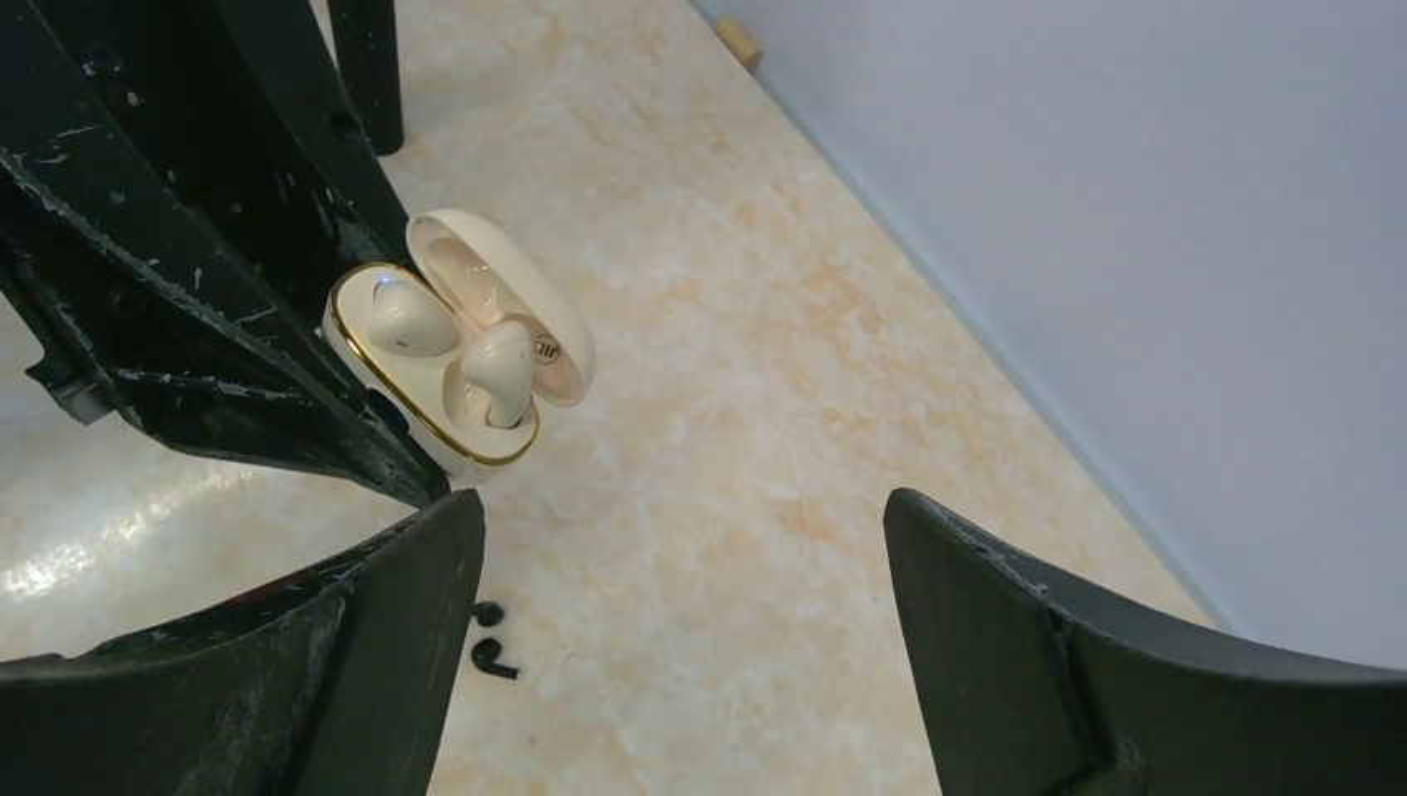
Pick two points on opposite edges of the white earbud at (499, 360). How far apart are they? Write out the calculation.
Actual size ≈ 1.8 cm
Opposite edges: (485, 332), (525, 408)
Size in pixels = √((525 − 485)² + (408 − 332)²) = 86 px
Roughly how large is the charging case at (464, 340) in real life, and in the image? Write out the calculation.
Actual size ≈ 4.7 cm
Opposite edges: (397, 265), (540, 425)
Size in pixels = √((540 − 397)² + (425 − 265)²) = 215 px
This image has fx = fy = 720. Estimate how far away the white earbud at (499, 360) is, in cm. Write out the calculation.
Distance = focal length × actual size / size in pixels = 720 × 1.8 / 86 = 15.1 cm
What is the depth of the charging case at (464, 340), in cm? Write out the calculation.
Distance = focal length × actual size / size in pixels = 720 × 4.7 / 215 = 15.7 cm
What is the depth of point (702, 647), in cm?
45.8
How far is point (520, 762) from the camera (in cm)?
40.1
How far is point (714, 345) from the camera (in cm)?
55.3
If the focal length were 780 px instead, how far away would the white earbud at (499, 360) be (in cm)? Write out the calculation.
Distance = focal length × actual size / size in pixels = 780 × 1.8 / 86 = 16.3 cm
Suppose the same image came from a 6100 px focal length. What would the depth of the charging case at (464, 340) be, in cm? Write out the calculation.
Distance = focal length × actual size / size in pixels = 6100 × 4.7 / 215 = 133.3 cm
